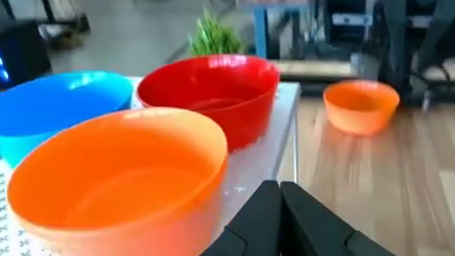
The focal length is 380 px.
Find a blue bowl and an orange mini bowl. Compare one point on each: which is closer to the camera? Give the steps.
Blue bowl: pixel (58, 100), depth ≈ 33.8 cm
Orange mini bowl: pixel (361, 102), depth ≈ 63.9 cm
Comparison: 33.8 < 63.9
Closer: blue bowl
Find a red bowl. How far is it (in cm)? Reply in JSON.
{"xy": [220, 86], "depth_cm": 36.7}
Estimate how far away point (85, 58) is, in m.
3.283
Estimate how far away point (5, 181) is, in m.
0.286
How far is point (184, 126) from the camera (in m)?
0.249
